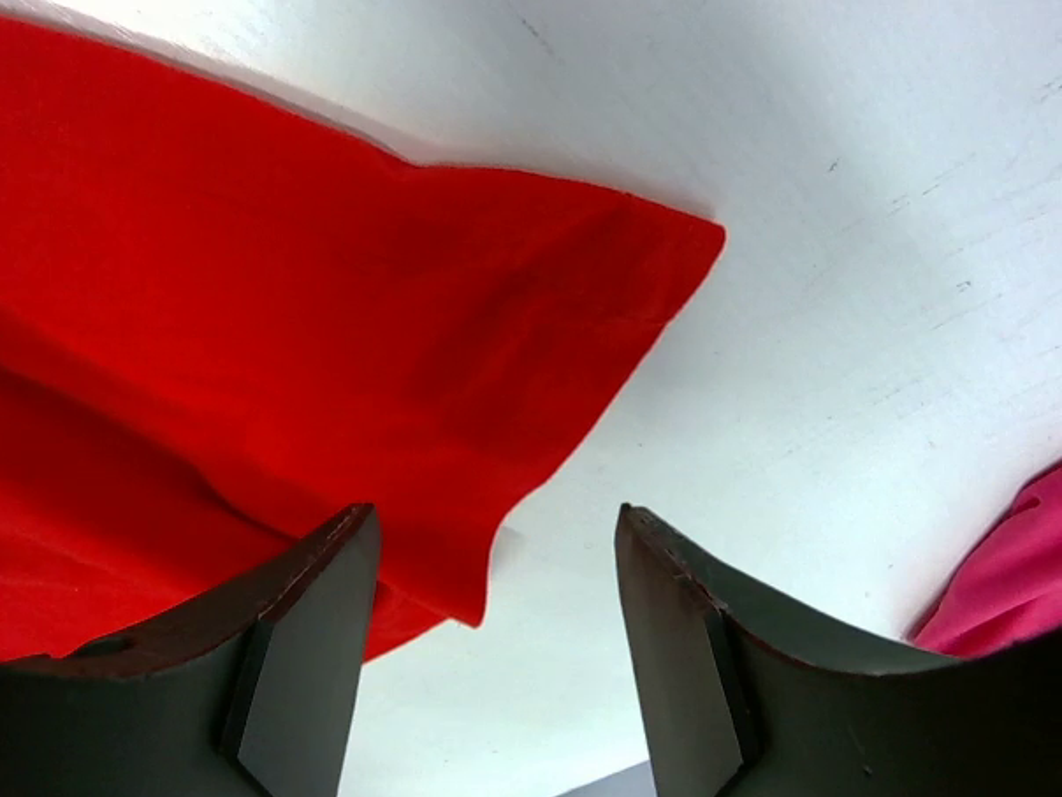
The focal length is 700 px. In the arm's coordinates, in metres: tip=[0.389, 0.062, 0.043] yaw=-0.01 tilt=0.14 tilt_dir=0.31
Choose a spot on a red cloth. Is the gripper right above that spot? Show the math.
Red cloth: pixel (227, 324)
Where the gripper would land: (475, 400)
Gap right in the image ≈ -0.052 m
Gap up in the image ≈ 0.030 m
Image right, in the arm's axes = (cos(yaw), sin(yaw)) = (cos(-0.01), sin(-0.01)) = (1.000, -0.010)
Image up, in the arm's axes = (-sin(yaw), cos(yaw)) = (0.010, 1.000)
Move = gap right × image right + gap up × image up = -0.052 × (1.000, -0.010) + 0.030 × (0.010, 1.000) = (-0.052, 0.031) m
New position = tip + move = (0.389, 0.062) + (-0.052, 0.031) = (0.337, 0.093) m
Distance to move = √((-0.052)² + 0.031²) = 0.061 m
Lined up (within 0.02 m)? 0.061 ≥ 0.02, so no
